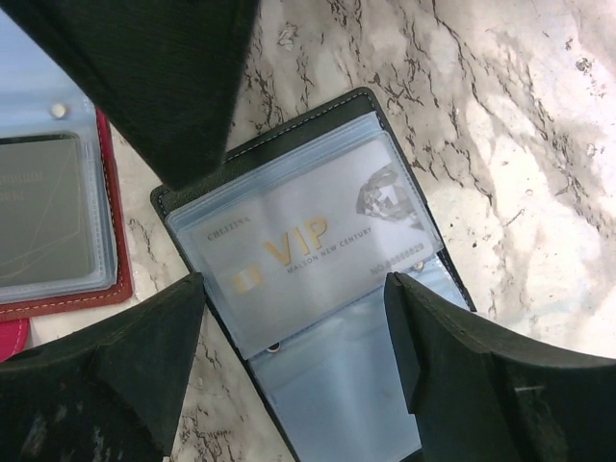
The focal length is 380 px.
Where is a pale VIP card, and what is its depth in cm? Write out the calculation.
Position in the image: (294, 252)
Edges: (212, 295), (412, 191)
Size in the image = sqrt((412 - 212)^2 + (295 - 191)^2) = 225 px
Real size ≈ 9.4 cm
Distance = focal length * real size / size in the image = 380 * 9.4 / 225 = 15.9 cm
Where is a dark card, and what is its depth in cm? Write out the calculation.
Position in the image: (45, 236)
Edges: (36, 136), (47, 282)
Size in the image = sqrt((47 - 36)^2 + (282 - 136)^2) = 146 px
Real size ≈ 5.4 cm
Distance = focal length * real size / size in the image = 380 * 5.4 / 146 = 14.1 cm
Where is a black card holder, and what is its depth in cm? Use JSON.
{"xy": [358, 103], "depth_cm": 16.6}
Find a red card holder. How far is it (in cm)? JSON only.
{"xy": [20, 310], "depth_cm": 14.4}
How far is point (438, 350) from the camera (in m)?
0.096
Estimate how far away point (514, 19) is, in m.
0.177
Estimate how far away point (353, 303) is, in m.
0.158
